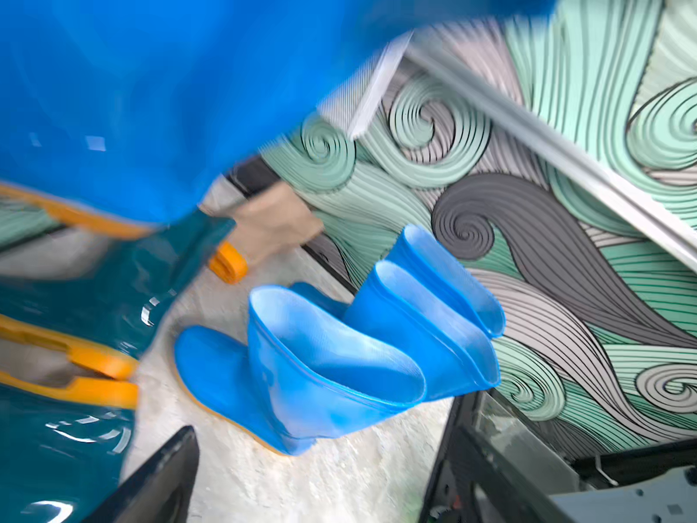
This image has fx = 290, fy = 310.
the blue boot seen at [314, 382] forward separation from fingertips along the tool axis	10.6 centimetres
the back teal boot seen at [32, 445] forward separation from fingertips along the tool axis	12.2 centimetres
the dark teal glossy boot seen at [93, 317] forward separation from fingertips along the tool axis	24.5 centimetres
lateral and vertical end effector move to the back teal boot seen at [32, 445]	29.0 centimetres left and 19.0 centimetres down
